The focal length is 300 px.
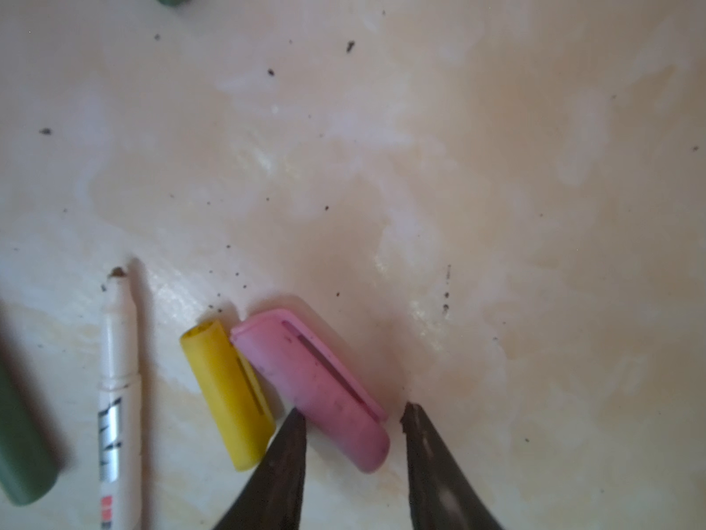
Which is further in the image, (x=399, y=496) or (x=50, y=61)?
(x=399, y=496)

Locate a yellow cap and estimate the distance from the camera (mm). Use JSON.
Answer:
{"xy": [227, 390], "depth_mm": 85}

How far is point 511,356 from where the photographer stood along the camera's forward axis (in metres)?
0.10

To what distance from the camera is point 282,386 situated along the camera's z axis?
8.8 centimetres

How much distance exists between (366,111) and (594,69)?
6.6 cm

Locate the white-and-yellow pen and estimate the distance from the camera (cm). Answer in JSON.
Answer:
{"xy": [119, 367], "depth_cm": 8.3}

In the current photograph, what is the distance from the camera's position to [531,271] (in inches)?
3.69

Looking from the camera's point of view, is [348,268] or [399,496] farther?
[399,496]

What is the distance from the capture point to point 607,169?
0.09 meters

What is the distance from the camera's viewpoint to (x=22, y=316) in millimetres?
86

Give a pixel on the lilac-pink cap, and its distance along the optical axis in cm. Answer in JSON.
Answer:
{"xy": [312, 376], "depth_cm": 8.9}

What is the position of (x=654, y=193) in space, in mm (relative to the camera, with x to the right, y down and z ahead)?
(94, -21, 91)

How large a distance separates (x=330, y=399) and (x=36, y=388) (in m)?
0.09

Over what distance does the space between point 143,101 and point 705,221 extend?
0.564 feet

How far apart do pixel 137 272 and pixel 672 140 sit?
0.16 m

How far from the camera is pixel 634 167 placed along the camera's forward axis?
88mm

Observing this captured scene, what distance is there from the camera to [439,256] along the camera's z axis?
9.1 centimetres

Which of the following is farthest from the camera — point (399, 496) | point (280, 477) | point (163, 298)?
point (399, 496)

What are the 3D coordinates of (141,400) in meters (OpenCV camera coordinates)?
(-0.066, 0.039, 0.094)

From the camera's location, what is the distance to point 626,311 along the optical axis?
100 millimetres
